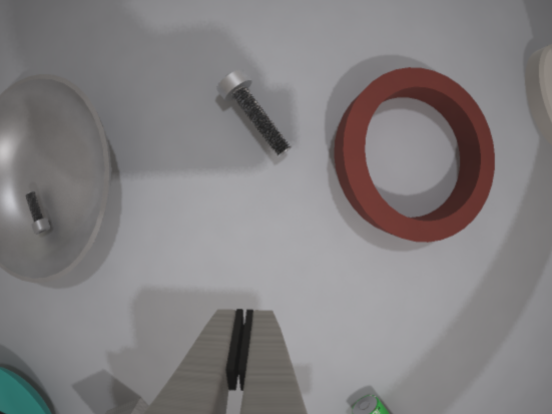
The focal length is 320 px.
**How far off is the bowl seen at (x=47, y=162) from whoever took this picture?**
roughly 0.177 m

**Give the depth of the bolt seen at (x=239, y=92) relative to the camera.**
roughly 0.168 m

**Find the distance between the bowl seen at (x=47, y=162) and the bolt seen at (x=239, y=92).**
roughly 0.139 m

